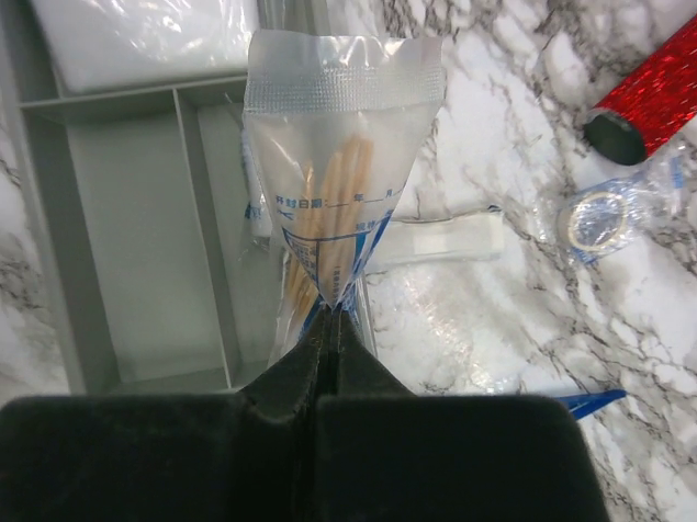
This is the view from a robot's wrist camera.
distance camera the point at (96, 168)
[A] 22 cm [B] 6 cm [C] 11 cm [D] 3 cm

[A]

How far back from the lens is the point at (518, 161)?
[A] 24 cm [B] 36 cm

[A]

If you stretched a string from the point at (274, 367) straight to the point at (453, 254), how long would it be?
[A] 16 cm [B] 8 cm [C] 4 cm [D] 34 cm

[A]

Work out whether the point at (274, 367) or the point at (652, 93) is the more distant one.
[A] the point at (274, 367) [B] the point at (652, 93)

[B]

What is the depth value of the point at (453, 254)?
[A] 23 cm [B] 40 cm

[A]

Range to the point at (366, 178)?
[A] 19 cm [B] 12 cm [C] 31 cm

[B]

